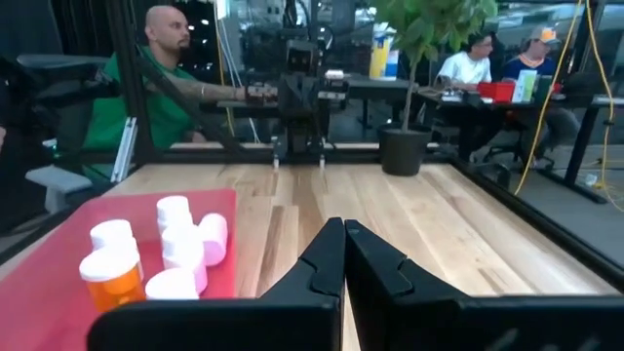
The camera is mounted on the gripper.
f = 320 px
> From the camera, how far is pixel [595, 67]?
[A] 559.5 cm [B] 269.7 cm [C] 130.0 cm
[B] 269.7 cm
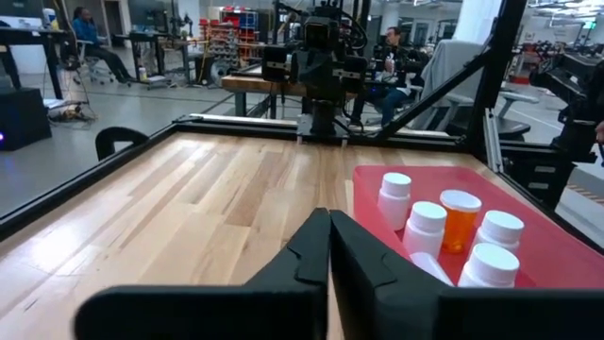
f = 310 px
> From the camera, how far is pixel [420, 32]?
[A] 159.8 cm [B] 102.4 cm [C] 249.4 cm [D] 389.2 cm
[D] 389.2 cm
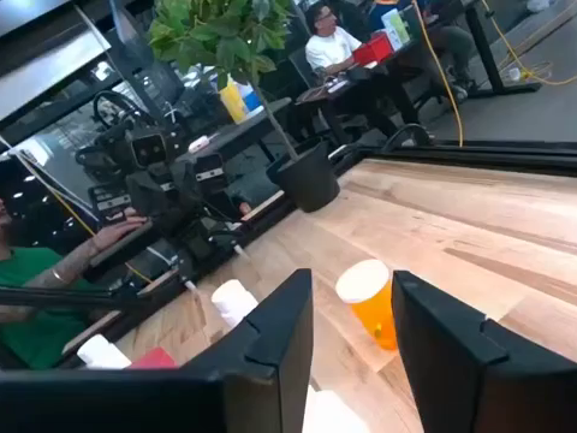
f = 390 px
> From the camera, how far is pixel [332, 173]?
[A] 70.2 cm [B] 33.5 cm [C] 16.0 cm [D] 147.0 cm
[A] 70.2 cm
